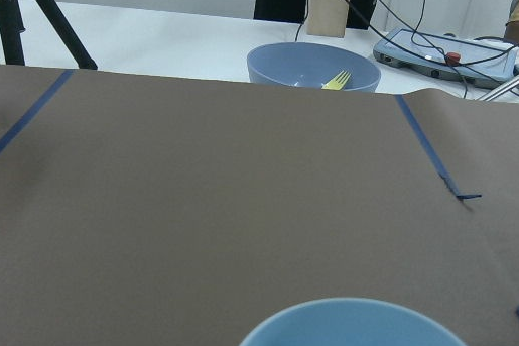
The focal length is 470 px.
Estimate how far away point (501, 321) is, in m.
0.308
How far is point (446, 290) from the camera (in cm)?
32.6
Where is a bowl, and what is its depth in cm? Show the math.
Location: (307, 65)
Opposite edges: (247, 60), (379, 70)
Apparent span = √((379 − 247)² + (70 − 60)²) = 132 px
Actual span ≈ 19.6 cm
Distance = focal length × actual span / apparent span = 470 × 19.6 / 132 = 69.8 cm
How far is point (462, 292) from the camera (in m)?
0.326
